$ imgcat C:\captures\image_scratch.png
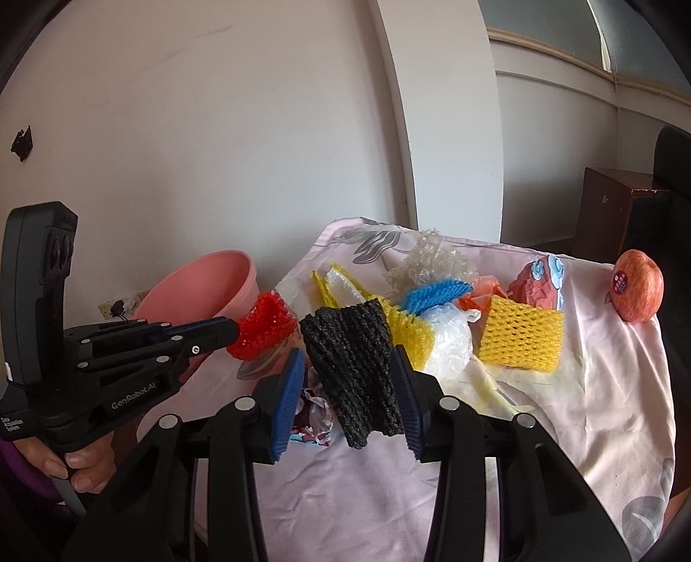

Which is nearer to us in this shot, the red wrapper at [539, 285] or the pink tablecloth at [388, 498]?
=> It looks like the pink tablecloth is nearer.
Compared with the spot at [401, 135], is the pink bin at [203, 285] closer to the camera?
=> Yes.
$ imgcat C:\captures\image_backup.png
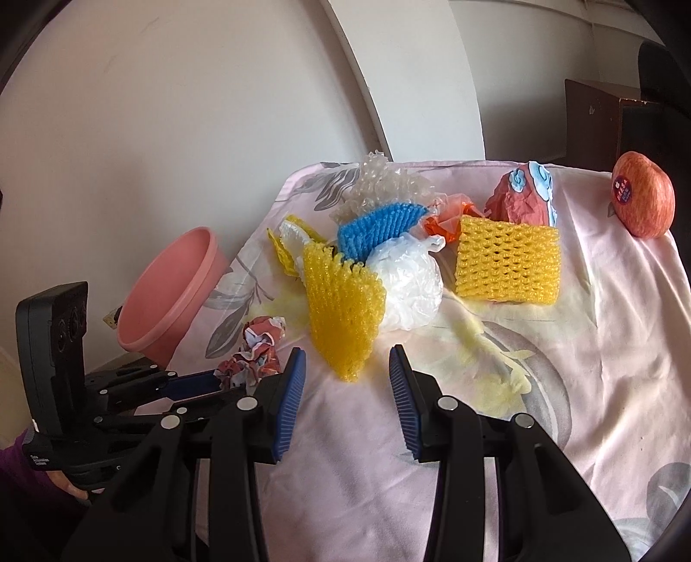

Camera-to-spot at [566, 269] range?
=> The camera is 15.6 centimeters from the spot at [566, 269].
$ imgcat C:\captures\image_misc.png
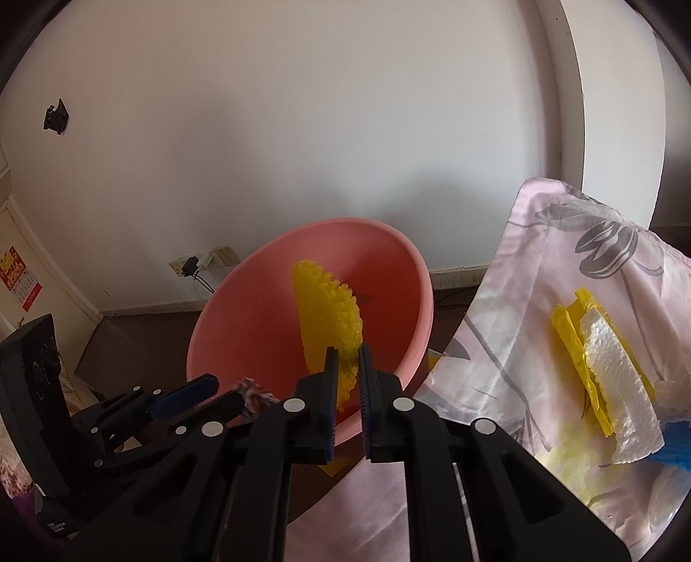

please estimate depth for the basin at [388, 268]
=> It's about 25.2 centimeters away.
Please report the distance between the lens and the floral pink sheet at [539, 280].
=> That's 16.4 centimeters.
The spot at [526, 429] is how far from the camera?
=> Its depth is about 10.9 centimeters.
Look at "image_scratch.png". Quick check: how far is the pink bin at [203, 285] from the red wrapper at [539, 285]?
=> My estimate is 51.2 centimeters.
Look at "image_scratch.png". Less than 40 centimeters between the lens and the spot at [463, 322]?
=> Yes.
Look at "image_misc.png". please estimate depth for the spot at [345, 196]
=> About 63.1 centimeters from the camera.
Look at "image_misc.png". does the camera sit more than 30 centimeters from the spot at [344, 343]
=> No.
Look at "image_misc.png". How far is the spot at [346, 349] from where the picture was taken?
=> Somewhere near 12.0 centimeters.
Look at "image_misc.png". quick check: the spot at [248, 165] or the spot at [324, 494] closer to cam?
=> The spot at [324, 494] is nearer the lens.
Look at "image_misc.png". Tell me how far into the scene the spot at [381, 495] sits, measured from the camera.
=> Estimated at 11.5 centimeters.
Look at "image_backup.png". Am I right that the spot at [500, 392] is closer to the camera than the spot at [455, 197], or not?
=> Yes.
